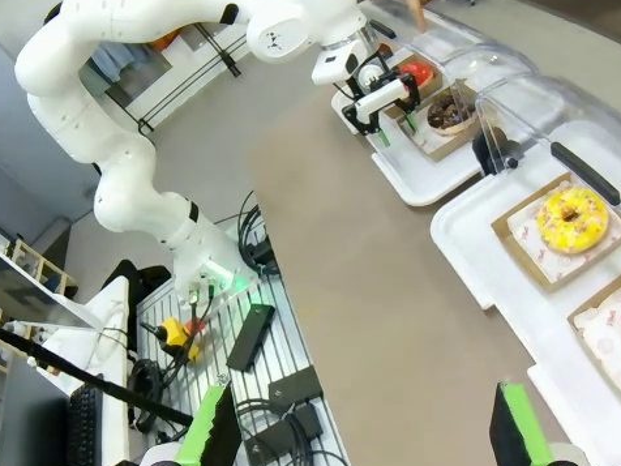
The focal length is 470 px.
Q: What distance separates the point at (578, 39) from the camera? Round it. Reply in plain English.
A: The point at (578, 39) has a depth from the camera of 78 in.
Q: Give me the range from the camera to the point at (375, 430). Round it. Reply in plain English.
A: From the viewpoint of this photo, the point at (375, 430) is 22 in away.
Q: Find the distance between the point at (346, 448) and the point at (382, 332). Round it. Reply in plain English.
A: Taking depth into account, the point at (346, 448) and the point at (382, 332) are 7 in apart.
